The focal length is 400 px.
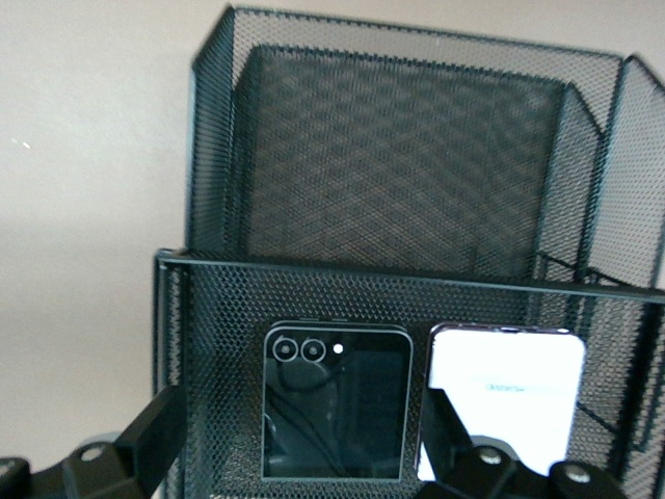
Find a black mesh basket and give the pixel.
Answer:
(208,344)

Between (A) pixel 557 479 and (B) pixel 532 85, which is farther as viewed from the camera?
(B) pixel 532 85

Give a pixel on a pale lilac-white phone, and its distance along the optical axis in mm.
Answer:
(506, 400), 198 mm

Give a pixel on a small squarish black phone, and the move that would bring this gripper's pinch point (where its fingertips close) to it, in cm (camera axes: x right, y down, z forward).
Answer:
(336,400), offset (1.1, 1.9, 4.6)

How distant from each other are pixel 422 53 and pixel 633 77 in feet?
0.452

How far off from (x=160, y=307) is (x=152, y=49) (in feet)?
0.716

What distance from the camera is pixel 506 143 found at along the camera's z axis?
1.035ft

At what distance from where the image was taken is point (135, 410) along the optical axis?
0.346m

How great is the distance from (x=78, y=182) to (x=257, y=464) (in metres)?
0.251

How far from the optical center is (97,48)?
0.298 meters

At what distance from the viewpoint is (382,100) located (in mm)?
307

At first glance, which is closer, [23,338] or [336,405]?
[336,405]

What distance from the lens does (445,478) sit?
0.095 metres

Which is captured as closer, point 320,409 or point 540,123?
point 320,409

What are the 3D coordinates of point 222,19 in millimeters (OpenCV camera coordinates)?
(-61, -126, 217)

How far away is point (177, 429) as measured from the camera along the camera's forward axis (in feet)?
0.462

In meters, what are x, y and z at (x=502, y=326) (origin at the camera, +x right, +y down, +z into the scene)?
(0.082, 0.037, 0.196)

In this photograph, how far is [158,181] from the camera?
0.315m

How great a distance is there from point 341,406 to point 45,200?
0.927 feet

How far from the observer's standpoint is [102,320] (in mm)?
332
